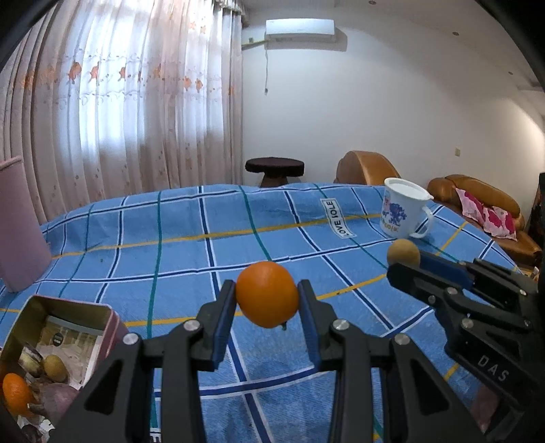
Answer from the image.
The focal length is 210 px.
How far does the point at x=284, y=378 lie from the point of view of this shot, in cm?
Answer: 13.8cm
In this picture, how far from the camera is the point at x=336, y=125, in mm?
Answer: 2086mm
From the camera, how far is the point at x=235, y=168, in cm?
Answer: 232.3cm
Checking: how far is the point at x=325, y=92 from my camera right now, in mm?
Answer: 1928mm
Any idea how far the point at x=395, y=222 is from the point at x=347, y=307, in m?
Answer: 0.226m
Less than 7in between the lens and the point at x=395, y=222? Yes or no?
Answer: no
